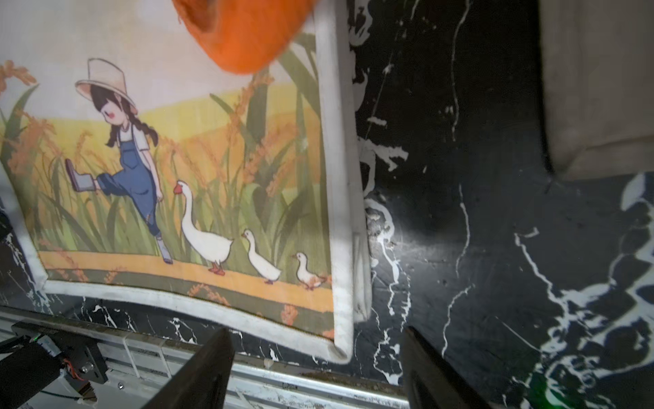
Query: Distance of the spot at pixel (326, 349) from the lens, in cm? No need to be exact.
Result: I'd say 15 centimeters.
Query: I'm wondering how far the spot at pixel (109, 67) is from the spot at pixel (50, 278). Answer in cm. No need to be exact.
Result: It comes to 22 centimeters.
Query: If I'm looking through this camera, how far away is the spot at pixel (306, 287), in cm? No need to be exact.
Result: That's 14 centimeters.
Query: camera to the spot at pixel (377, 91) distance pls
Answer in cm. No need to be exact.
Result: Approximately 13 centimeters.
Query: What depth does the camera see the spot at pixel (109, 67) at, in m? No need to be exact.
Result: The spot at pixel (109, 67) sits about 0.14 meters away.
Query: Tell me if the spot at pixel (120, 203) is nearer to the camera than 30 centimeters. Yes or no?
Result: yes
